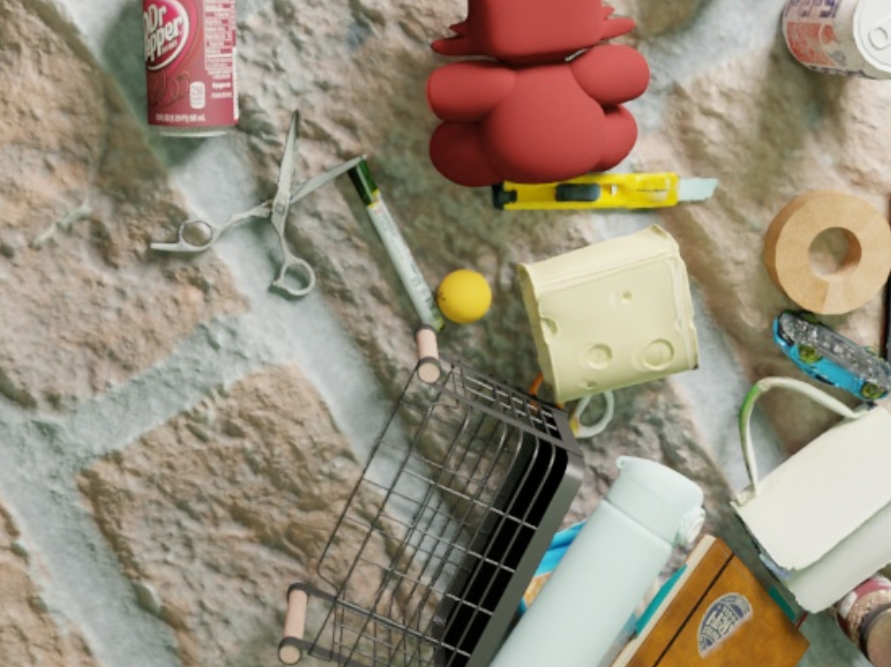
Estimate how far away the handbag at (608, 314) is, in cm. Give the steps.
Edge pixels: (531, 334), (690, 294)
Real size across the line of sight ≈ 12.2 cm
Size in pixels = sqrt((690 - 531)^2 + (334 - 294)^2) = 164 px
Focal length ≈ 1490 px
Distance from the camera = focal length * real size / size in pixels = 1490 * 12.2 / 164 = 110.8 cm
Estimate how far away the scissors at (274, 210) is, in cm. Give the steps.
Edge pixels: (151, 248), (363, 157)
Real size across the line of sight ≈ 16.9 cm
Size in pixels = sqrt((363 - 151)^2 + (248 - 157)^2) = 231 px
Distance from the camera = focal length * real size / size in pixels = 1490 * 16.9 / 231 = 109.0 cm
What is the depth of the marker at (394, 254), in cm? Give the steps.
Edge pixels: (355, 162), (437, 332)
Real size across the line of sight ≈ 14.1 cm
Size in pixels = sqrt((437 - 355)^2 + (332 - 162)^2) = 189 px
Distance from the camera = focal length * real size / size in pixels = 1490 * 14.1 / 189 = 111.2 cm
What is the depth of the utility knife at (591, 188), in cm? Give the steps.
Edge pixels: (491, 193), (715, 189)
Real size across the line of sight ≈ 16.9 cm
Size in pixels = sqrt((715 - 491)^2 + (193 - 189)^2) = 224 px
Distance from the camera = focal length * real size / size in pixels = 1490 * 16.9 / 224 = 112.4 cm
